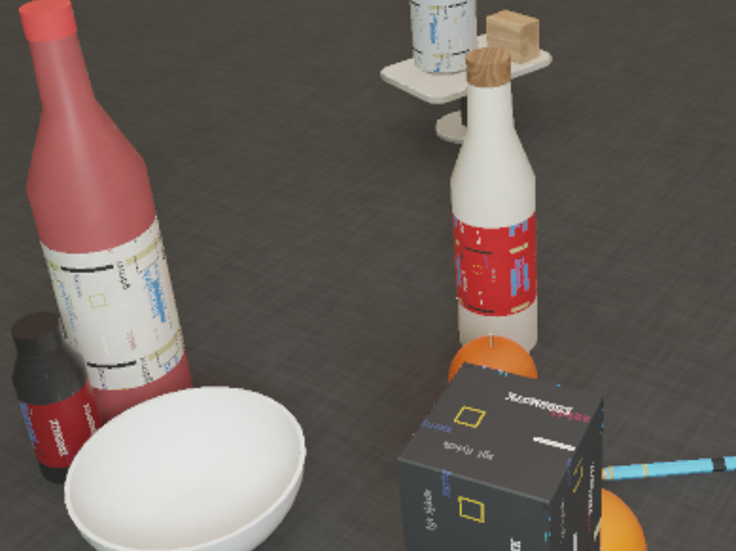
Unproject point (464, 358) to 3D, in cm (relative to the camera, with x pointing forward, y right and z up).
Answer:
(73.0, 6.5, -5.6)

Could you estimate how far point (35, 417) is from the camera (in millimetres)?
714

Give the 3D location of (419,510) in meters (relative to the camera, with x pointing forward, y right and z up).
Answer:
(0.452, 0.021, -0.096)

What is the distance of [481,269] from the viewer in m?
0.768

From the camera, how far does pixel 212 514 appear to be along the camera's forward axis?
70.0 cm

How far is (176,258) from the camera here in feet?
3.201

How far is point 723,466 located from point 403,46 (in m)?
0.820

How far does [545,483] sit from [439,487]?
4.4 cm

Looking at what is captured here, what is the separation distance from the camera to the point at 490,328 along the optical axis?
79.3 centimetres

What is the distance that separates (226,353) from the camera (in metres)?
0.849

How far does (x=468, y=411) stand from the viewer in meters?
0.461

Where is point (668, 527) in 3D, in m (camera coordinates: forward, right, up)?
(0.657, 0.183, -0.152)

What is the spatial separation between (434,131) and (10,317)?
472 mm

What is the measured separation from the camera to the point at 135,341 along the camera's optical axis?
2.428 feet

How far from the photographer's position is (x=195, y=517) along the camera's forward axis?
27.51 inches
